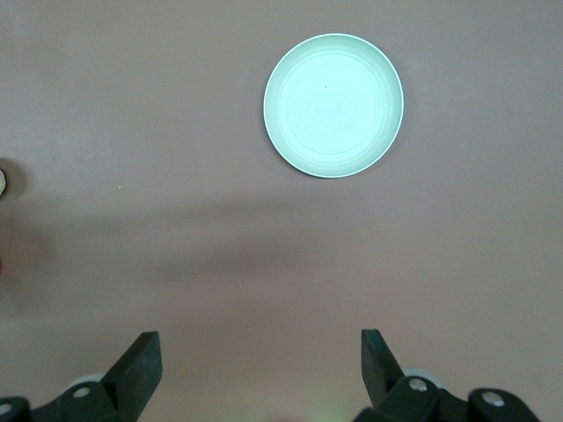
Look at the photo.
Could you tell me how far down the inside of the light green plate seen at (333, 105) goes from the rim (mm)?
13
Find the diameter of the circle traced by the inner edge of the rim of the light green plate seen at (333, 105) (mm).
209
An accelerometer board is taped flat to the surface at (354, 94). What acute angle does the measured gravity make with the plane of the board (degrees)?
89
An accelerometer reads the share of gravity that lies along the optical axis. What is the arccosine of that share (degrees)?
11
